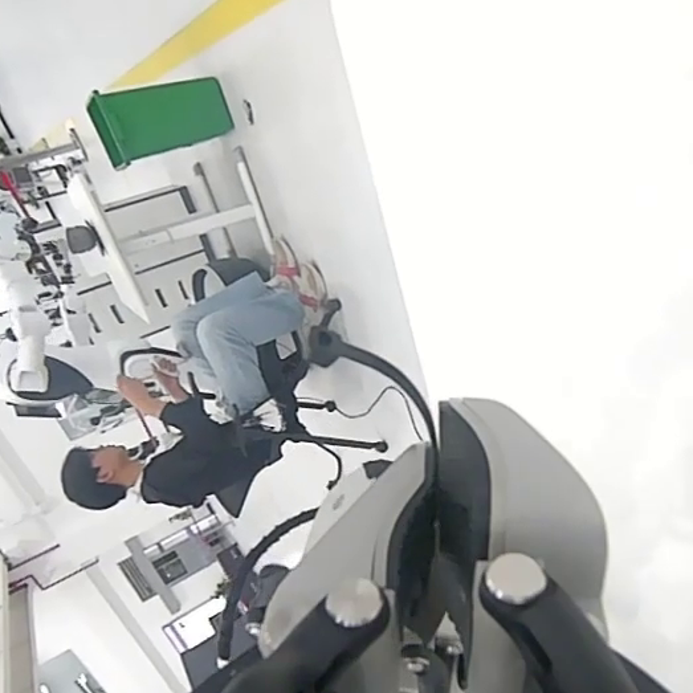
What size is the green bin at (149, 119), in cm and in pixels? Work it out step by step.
True size ≈ 46.2 cm
Edge pixels: (99, 132), (221, 94)
Size in the image = √((221 - 99)² + (132 - 94)²) = 128 px
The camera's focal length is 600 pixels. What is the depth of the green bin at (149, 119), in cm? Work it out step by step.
Depth = focal length × true size / size in the image = 600 × 46.2 / 128 = 216.6 cm
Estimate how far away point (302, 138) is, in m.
1.900
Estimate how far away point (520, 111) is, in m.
0.291
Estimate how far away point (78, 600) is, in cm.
559.5
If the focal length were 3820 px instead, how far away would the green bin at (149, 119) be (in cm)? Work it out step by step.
Depth = focal length × true size / size in the image = 3820 × 46.2 / 128 = 1378.8 cm
